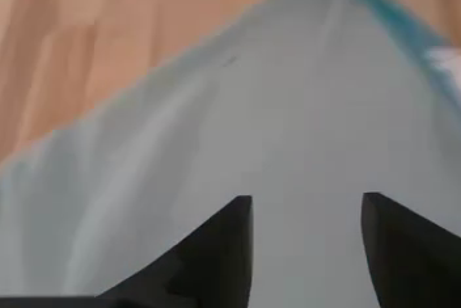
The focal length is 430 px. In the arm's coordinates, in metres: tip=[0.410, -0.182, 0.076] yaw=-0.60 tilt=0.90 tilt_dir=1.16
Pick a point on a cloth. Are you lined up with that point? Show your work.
Cloth: at (275, 122)
Going straight down, the gripper lands at: (336, 278)
Error right in the picture ~ -0.023 m
Error up in the picture ~ 0.078 m
Picture right, in the arm's axes = (cos(yaw), sin(yaw)) = (cos(-0.60), sin(-0.60)) = (0.825, -0.565)
Picture up, in the arm's axes = (-sin(yaw), cos(yaw)) = (0.565, 0.825)
Move = error right * picture right + error up * picture up = -0.023 * (0.825, -0.565) + 0.078 * (0.565, 0.825) = (0.025, 0.077) m
Goal = tip + move = (0.410, -0.182) + (0.025, 0.077) = (0.435, -0.105) m
Distance to move = sqrt(0.025**2 + 0.077**2) = 0.081 m
Lined up (within 0.02 m)? 0.081 >= 0.02, so no
